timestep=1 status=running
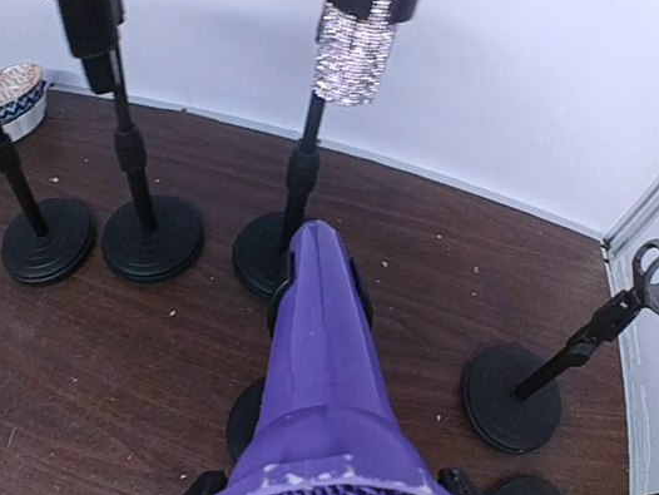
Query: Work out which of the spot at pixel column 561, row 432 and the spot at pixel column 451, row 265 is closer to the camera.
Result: The spot at pixel column 561, row 432.
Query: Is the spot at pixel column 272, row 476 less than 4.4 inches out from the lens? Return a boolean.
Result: True
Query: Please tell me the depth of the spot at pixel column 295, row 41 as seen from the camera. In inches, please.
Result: 19.2 inches.
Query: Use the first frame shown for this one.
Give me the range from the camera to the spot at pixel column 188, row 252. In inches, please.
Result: 15.9 inches.
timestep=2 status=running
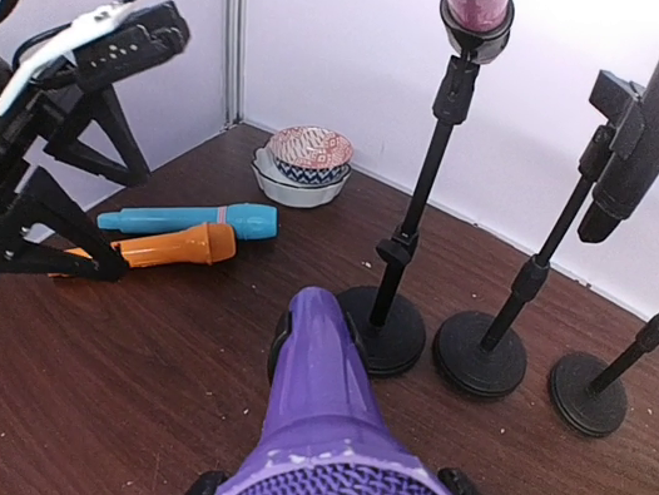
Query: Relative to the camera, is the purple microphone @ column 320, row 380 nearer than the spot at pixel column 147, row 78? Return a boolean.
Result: True
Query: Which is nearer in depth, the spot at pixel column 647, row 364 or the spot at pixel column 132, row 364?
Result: The spot at pixel column 132, row 364.
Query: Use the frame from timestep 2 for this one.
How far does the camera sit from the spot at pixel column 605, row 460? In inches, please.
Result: 13.8 inches.
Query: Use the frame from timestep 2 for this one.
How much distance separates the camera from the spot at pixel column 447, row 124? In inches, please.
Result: 10.7 inches.
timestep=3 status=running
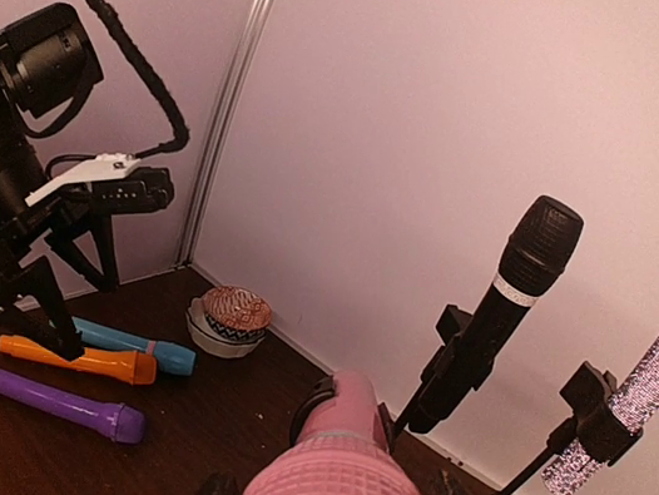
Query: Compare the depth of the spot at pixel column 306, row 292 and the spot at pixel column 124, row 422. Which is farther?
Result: The spot at pixel column 306, row 292.
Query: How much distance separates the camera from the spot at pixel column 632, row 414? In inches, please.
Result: 10.4 inches.
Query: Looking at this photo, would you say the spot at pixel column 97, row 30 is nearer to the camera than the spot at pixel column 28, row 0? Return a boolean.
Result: False
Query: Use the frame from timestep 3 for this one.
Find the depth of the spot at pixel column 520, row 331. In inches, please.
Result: 22.9 inches.
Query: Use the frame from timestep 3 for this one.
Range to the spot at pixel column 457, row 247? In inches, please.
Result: 24.2 inches.
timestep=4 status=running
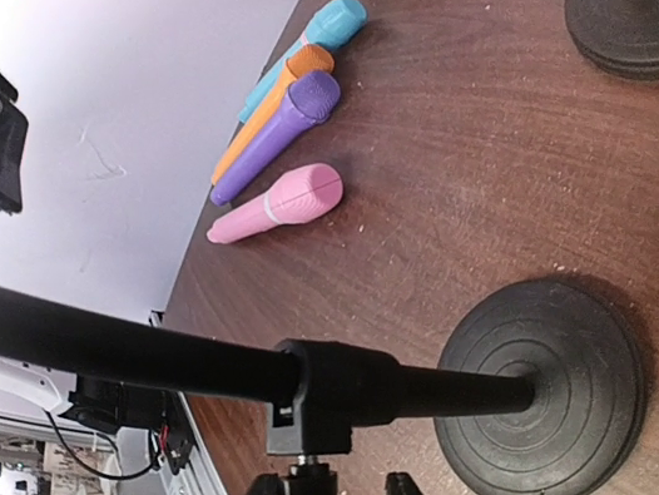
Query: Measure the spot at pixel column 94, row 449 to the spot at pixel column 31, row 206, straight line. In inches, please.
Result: 18.9 inches.
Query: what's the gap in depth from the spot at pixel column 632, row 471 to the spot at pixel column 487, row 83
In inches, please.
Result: 5.0 inches.
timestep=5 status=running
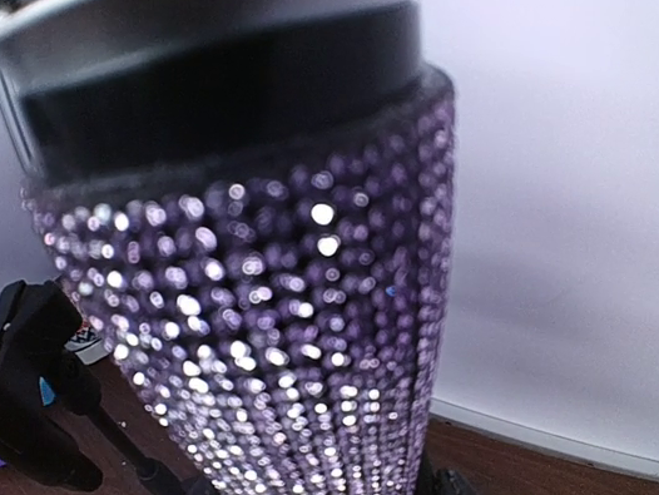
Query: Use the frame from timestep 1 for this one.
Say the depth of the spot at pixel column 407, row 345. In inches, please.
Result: 15.8 inches.
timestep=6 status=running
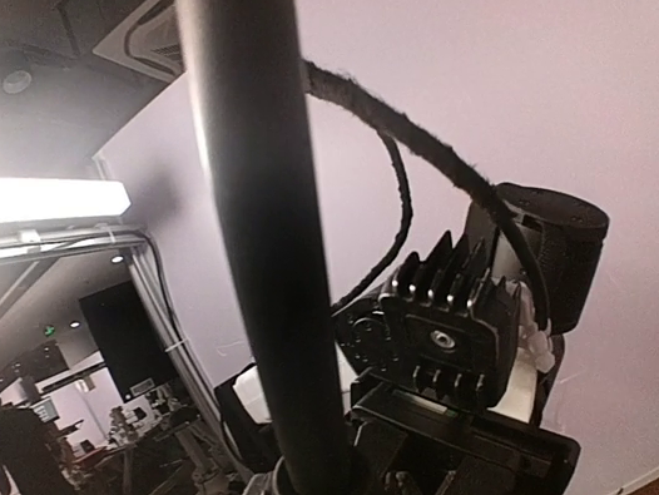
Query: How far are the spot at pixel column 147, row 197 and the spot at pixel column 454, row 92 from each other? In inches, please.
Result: 20.8 inches.
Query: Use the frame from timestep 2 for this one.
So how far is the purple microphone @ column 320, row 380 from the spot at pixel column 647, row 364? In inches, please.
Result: 22.7 inches.
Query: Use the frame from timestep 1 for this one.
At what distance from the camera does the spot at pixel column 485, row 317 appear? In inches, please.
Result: 17.2 inches.
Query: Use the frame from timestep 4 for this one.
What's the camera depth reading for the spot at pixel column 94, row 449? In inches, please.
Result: 26.8 inches.
